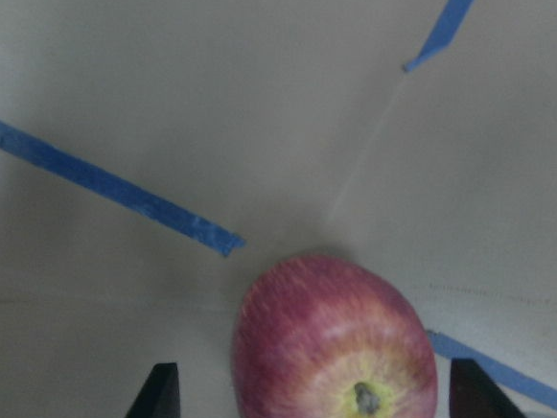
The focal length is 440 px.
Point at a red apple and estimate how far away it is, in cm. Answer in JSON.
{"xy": [333, 358], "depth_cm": 13.7}
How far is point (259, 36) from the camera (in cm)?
17.7
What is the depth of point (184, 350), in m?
0.20
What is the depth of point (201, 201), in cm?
18.6
